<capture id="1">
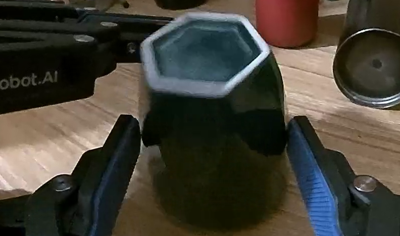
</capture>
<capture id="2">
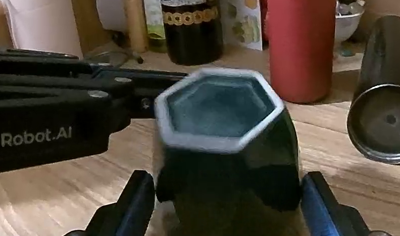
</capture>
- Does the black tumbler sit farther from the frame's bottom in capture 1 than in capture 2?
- yes
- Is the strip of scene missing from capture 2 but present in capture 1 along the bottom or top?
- bottom
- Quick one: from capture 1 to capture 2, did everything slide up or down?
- down
